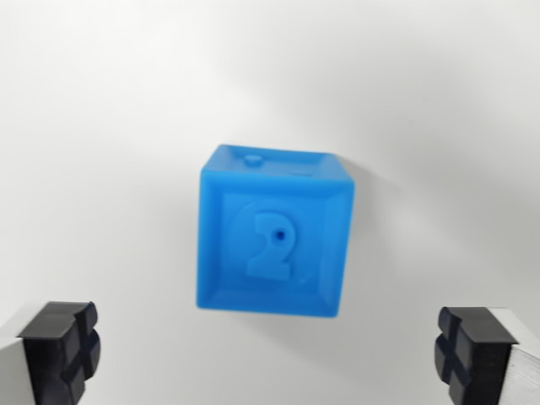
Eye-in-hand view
<question>Any idea how far point (453, 254) is from point (238, 119) in centimetres?</question>
<answer>12.3</answer>
<question>camera to point (395, 142) distance pls
I need it in centimetres.</question>
<answer>19.5</answer>
<question>Say the depth of point (326, 247). I need it in centimetres.</question>
<answer>15.7</answer>
<question>Tell me the distance from the viewpoint to point (188, 105). I need it in centimetres.</question>
<answer>19.0</answer>
